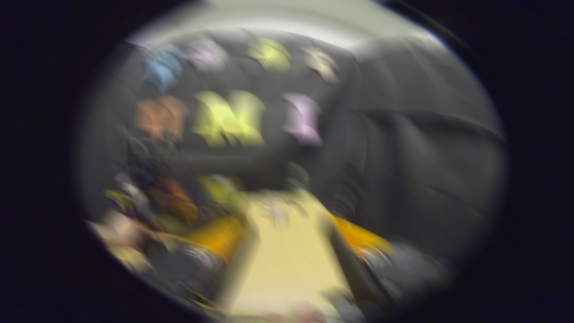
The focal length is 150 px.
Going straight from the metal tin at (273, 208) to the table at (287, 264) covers 29.8 cm.
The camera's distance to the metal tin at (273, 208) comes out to 59.6 cm.
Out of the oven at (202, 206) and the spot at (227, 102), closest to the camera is the oven at (202, 206).
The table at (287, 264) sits 33.8 cm from the camera.
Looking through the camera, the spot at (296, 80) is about 82.3 cm away.
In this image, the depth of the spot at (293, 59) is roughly 78.2 cm.
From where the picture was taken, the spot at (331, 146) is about 99.0 cm away.
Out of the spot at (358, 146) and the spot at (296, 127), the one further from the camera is the spot at (358, 146).
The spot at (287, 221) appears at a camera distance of 58.9 cm.
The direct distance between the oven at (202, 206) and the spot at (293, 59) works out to 114.8 cm.
